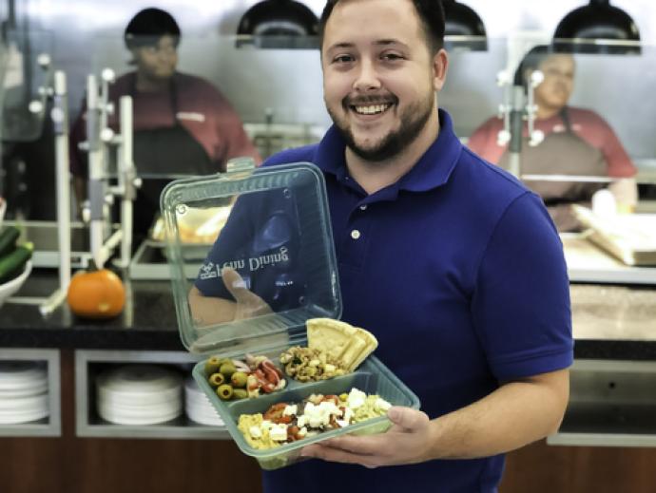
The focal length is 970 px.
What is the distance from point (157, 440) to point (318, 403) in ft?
3.53

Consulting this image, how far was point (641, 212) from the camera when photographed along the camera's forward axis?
2855 mm

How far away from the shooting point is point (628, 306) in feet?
8.24

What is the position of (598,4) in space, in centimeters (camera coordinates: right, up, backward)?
(80, 72, -286)

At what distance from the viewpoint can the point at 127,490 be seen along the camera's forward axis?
2373 mm

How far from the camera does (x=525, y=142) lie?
274cm

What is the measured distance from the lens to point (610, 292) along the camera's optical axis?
2.62m

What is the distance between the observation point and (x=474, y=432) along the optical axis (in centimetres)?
134

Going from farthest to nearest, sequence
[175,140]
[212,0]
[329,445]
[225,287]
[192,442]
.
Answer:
[212,0] > [175,140] > [192,442] > [225,287] > [329,445]

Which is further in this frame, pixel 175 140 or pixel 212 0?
pixel 212 0

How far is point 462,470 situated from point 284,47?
5.46 ft

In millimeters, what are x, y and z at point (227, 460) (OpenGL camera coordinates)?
(-244, -521, -2355)

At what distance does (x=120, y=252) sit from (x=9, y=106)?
68cm

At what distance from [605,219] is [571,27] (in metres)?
0.57

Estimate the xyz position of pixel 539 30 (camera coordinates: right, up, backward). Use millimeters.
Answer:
(875, 892, -4000)

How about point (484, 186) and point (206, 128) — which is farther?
point (206, 128)

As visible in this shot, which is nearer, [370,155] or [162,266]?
[370,155]

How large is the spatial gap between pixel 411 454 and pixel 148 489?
128cm

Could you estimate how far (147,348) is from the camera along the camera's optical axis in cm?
227

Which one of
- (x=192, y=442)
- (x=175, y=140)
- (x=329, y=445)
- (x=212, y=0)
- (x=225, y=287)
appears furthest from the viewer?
(x=212, y=0)

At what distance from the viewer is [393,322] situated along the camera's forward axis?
1.43 metres

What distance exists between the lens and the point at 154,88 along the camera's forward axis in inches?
114

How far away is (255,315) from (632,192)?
1649mm
